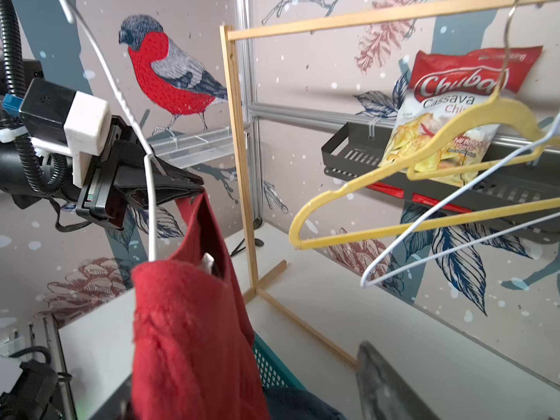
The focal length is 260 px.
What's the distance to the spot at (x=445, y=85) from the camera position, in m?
0.505

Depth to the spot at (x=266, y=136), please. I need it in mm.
945

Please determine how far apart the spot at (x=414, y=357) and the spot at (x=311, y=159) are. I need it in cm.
55.3

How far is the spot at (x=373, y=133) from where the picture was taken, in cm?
61.9

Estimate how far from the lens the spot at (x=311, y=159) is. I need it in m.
0.851

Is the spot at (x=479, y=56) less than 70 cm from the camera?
yes

